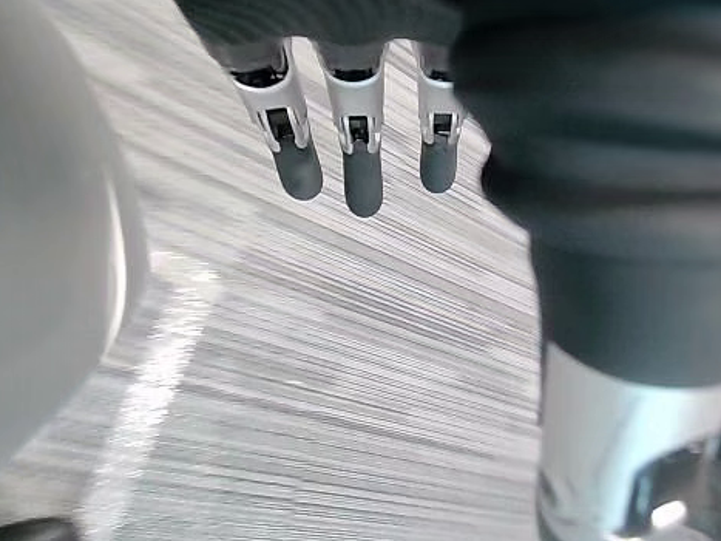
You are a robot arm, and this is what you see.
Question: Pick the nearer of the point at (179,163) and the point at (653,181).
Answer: point at (653,181)

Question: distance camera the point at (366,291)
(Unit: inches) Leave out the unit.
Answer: 25.3

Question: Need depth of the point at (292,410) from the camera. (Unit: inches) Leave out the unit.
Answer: 23.1

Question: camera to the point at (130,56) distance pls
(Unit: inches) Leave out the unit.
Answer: 20.6

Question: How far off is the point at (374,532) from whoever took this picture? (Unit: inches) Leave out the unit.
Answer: 24.4

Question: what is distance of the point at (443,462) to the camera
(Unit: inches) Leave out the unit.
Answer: 26.5

